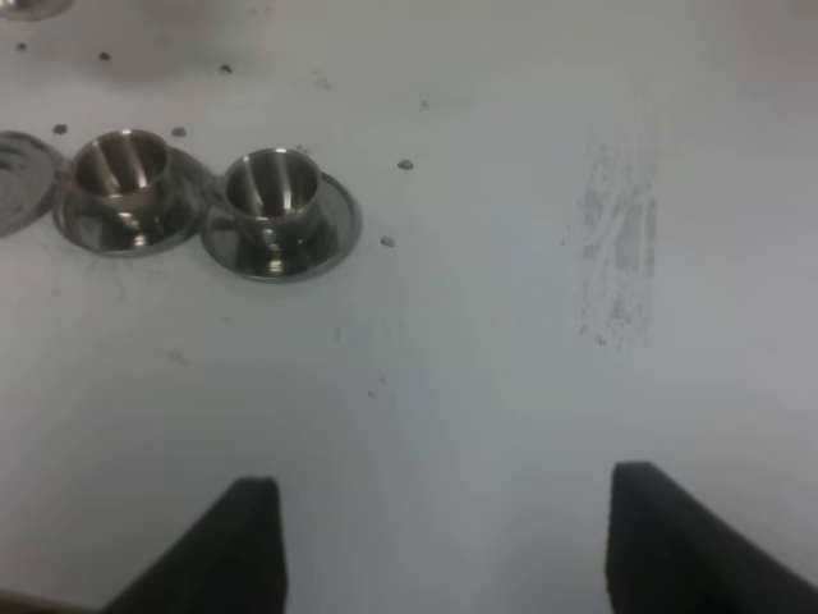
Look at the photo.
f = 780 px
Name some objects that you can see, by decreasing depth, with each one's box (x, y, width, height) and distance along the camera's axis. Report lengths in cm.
- round metal saucer: [0, 132, 60, 105], 49.4 cm
- round metal saucer: [202, 174, 160, 109], 47.5 cm
- metal cup: [70, 129, 105, 103], 47.4 cm
- round metal saucer: [54, 148, 158, 109], 46.9 cm
- metal cup: [221, 148, 101, 103], 46.7 cm

